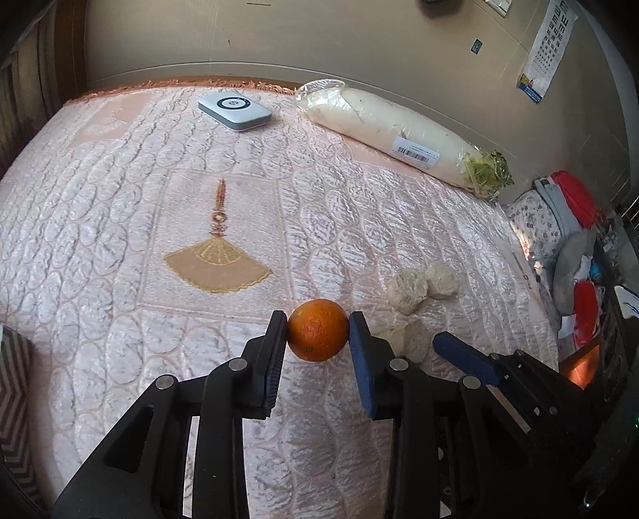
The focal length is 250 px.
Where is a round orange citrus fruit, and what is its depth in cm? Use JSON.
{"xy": [318, 325], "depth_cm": 11.3}
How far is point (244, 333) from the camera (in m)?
0.141
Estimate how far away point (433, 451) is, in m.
0.042
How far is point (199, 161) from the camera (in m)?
0.205
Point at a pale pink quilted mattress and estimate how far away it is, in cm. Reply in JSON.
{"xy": [114, 188], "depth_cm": 16.2}
